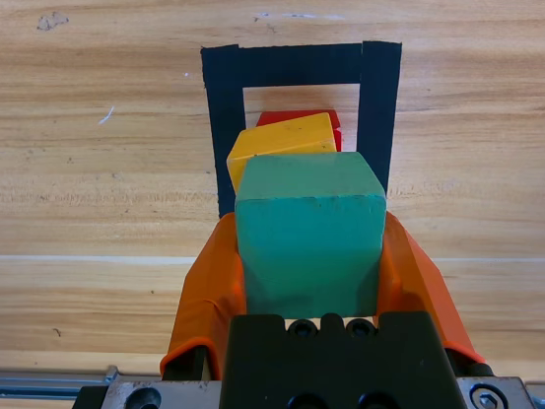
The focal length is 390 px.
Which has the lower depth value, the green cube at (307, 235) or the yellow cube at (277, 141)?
the green cube
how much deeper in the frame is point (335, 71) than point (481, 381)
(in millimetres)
127 millimeters
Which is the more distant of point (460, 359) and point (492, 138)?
point (492, 138)
